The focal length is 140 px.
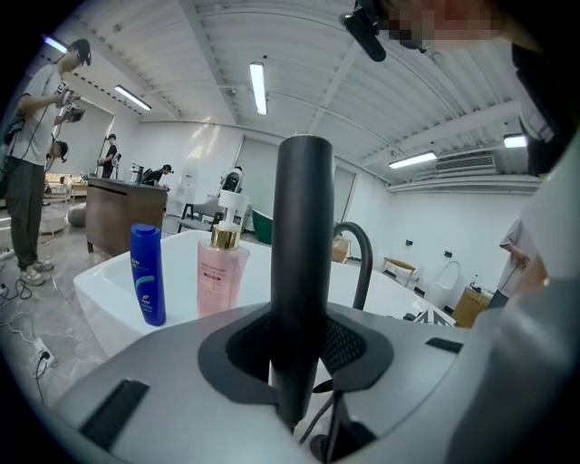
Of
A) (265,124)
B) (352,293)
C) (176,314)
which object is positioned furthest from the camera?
(265,124)

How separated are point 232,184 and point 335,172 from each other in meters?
2.890

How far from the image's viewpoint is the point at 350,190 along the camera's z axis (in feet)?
12.858

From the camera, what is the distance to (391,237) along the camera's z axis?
381.4 centimetres

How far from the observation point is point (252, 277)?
77.2 cm

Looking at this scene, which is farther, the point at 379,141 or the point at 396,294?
the point at 379,141

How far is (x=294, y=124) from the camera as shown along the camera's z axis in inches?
109.68

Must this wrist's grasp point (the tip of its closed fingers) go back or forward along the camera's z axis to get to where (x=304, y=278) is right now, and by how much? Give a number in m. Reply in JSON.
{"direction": "back", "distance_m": 0.040}

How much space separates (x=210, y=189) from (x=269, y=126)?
2266mm

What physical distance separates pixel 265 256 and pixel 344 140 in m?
3.491

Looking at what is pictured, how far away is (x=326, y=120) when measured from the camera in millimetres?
2325

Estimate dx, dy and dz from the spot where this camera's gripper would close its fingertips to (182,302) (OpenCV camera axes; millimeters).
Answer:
(-520, 256, 392)

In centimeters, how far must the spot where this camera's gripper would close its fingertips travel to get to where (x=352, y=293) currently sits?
101.0

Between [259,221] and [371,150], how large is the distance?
3.217m

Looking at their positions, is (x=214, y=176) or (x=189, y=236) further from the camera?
(x=214, y=176)

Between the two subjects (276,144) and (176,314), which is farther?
(276,144)

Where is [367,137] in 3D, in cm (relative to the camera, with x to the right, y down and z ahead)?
(161.7, -214.2, 241.3)

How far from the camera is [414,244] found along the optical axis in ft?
9.828

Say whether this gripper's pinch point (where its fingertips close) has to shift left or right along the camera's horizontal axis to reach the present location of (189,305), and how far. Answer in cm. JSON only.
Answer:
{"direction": "left", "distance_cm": 52.7}

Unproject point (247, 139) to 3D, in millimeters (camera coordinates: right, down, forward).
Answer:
(-1247, -2667, 3255)

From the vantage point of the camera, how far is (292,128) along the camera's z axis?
295.5cm

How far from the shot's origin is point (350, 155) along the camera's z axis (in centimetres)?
338.4

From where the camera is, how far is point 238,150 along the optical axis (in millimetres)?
3207

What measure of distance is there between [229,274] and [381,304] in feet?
3.010

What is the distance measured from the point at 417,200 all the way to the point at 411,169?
90.4 cm

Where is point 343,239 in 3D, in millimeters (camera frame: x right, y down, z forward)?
(926, 78, 2475)

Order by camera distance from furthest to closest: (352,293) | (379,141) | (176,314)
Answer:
(379,141)
(352,293)
(176,314)
